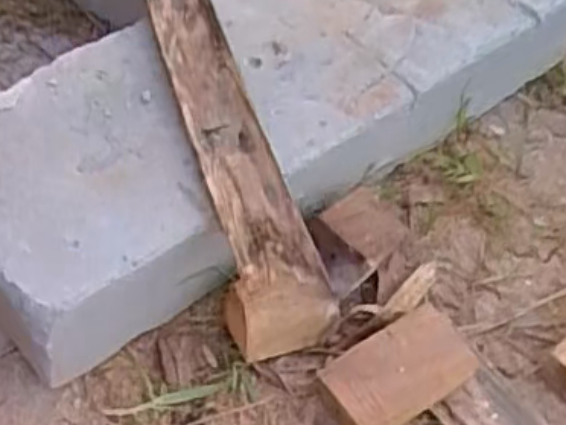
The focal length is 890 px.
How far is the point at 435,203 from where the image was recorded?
762mm

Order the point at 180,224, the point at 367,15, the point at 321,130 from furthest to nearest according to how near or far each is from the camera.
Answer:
the point at 367,15, the point at 321,130, the point at 180,224

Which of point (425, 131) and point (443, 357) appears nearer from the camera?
point (443, 357)

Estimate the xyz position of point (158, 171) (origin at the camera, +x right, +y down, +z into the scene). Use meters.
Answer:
(-0.090, -0.030, 0.646)

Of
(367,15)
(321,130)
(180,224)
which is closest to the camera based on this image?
(180,224)

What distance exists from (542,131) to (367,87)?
8.19 inches

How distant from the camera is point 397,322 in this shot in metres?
0.650

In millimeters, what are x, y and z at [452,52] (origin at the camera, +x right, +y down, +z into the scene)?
(136, -128, 732)

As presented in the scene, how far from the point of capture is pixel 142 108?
67.3 cm

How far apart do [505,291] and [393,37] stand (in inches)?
8.93

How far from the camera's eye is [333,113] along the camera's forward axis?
2.282ft

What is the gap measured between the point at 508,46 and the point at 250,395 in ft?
1.202

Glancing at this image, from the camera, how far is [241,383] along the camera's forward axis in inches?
25.79

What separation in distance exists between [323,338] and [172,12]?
0.290 m

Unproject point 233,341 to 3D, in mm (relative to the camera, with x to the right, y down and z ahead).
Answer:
(-37, 97, 665)

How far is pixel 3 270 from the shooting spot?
22.76 inches

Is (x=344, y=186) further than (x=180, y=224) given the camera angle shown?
Yes

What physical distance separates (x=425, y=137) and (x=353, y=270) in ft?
0.581

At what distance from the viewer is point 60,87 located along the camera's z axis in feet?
2.260

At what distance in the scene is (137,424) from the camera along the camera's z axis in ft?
2.077

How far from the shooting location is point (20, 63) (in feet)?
2.727

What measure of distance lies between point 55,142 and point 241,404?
0.237m

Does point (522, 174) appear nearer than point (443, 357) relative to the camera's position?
No
